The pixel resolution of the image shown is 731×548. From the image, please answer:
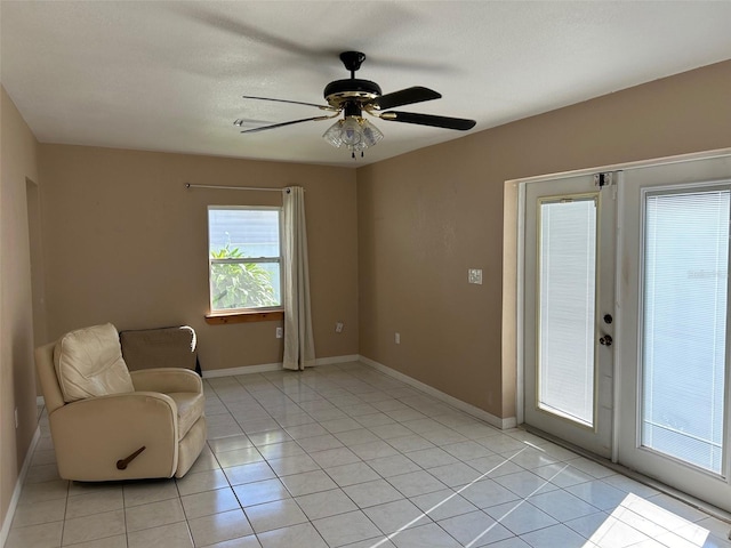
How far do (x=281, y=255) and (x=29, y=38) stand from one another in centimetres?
393

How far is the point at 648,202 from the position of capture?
3.29 metres

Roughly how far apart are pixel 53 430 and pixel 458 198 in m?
3.49

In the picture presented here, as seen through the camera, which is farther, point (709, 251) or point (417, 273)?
point (417, 273)

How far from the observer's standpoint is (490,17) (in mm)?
2213

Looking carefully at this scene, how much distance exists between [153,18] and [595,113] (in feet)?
8.69

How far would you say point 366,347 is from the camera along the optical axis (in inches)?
257

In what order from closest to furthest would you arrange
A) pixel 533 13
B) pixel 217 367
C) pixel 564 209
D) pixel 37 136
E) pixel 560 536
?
pixel 533 13, pixel 560 536, pixel 564 209, pixel 37 136, pixel 217 367

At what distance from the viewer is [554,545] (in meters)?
2.65

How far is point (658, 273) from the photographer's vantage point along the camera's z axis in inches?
128

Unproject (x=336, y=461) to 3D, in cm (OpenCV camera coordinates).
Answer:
(-20, 129, 366)

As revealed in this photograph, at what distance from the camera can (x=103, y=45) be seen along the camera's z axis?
98.4 inches

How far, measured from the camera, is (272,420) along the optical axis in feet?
14.9

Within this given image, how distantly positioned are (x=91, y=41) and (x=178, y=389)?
240 centimetres

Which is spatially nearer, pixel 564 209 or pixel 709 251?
pixel 709 251

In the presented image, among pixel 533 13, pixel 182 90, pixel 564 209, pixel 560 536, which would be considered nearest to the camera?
pixel 533 13

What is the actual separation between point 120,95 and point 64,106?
594mm

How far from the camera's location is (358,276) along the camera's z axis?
21.8 feet

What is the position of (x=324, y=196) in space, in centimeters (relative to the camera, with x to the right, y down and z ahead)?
(-49, -92, 639)

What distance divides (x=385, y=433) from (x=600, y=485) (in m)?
1.58

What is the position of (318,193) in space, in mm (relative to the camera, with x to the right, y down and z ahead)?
(-564, -958, 6352)

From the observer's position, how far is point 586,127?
3490 mm

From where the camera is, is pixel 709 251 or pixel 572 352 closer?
pixel 709 251
